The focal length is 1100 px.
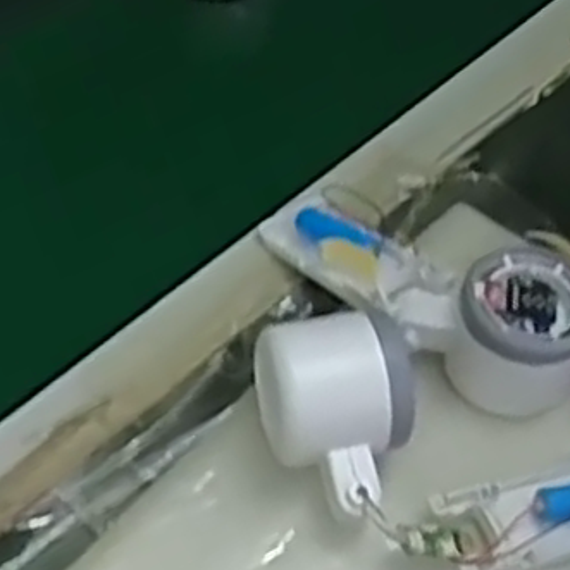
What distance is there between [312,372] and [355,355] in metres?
0.018

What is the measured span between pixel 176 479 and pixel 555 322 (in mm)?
172

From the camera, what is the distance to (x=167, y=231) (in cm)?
73.6

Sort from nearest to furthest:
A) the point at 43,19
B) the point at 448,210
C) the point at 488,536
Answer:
1. the point at 488,536
2. the point at 448,210
3. the point at 43,19

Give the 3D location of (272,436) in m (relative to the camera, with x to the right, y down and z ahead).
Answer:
(-0.005, 0.063, 0.451)

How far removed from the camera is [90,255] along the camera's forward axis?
2.467 ft

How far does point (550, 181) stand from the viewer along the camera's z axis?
0.607m

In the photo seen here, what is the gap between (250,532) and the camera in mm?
440

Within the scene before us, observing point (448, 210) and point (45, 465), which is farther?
point (448, 210)

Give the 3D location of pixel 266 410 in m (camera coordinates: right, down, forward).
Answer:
(-0.008, 0.053, 0.457)

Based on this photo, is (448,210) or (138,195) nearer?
(448,210)

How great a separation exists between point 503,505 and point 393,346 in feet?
0.279

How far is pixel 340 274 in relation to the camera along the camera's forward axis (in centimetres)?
50.4

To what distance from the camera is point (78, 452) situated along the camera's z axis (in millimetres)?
465

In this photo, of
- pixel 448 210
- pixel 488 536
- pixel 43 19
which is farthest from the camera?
pixel 43 19

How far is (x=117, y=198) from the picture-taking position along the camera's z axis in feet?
2.429

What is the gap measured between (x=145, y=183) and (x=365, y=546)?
0.363 m

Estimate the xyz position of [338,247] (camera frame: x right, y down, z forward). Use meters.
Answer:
(0.024, -0.017, 0.514)

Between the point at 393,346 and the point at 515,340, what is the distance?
0.191 ft

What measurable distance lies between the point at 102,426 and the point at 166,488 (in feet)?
0.136

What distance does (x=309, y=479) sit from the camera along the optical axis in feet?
1.478

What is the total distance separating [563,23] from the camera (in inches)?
25.16

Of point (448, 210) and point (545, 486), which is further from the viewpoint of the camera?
point (448, 210)
